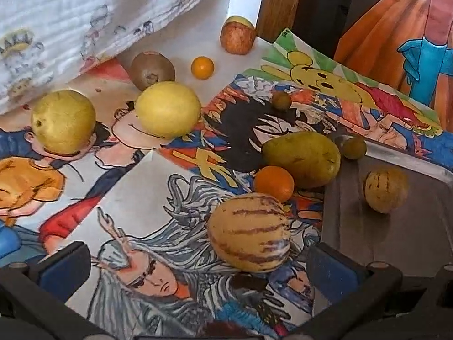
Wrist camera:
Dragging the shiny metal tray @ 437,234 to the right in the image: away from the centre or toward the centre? away from the centre
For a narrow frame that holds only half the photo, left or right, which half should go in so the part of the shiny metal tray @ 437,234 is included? right
